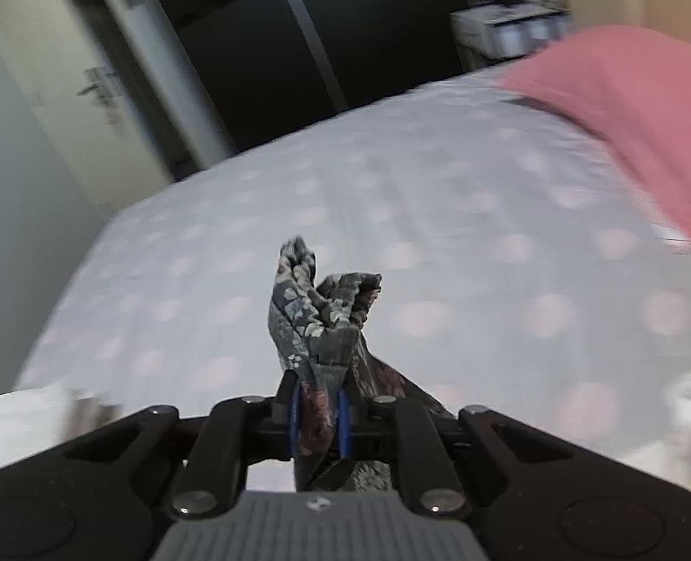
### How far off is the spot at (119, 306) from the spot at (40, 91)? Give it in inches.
66.3 inches

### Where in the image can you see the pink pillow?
(665, 126)

